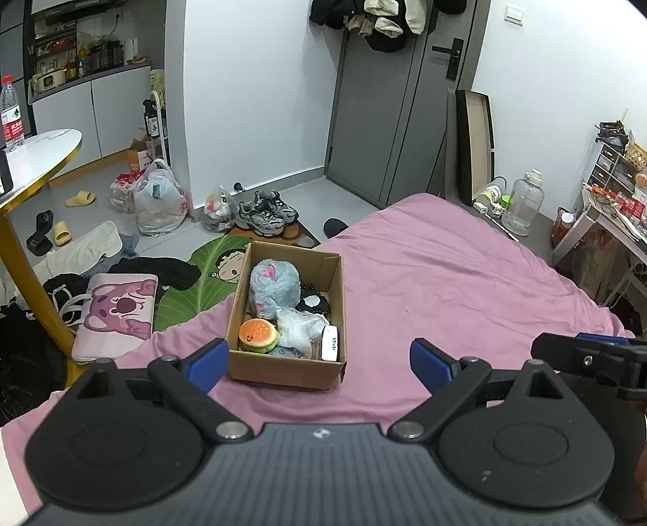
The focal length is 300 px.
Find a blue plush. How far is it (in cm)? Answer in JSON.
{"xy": [275, 285], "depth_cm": 44.5}
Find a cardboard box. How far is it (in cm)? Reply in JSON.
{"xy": [320, 269], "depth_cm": 49.8}
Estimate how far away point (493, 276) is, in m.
0.61
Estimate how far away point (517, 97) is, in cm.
86.9
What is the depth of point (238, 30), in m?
0.92
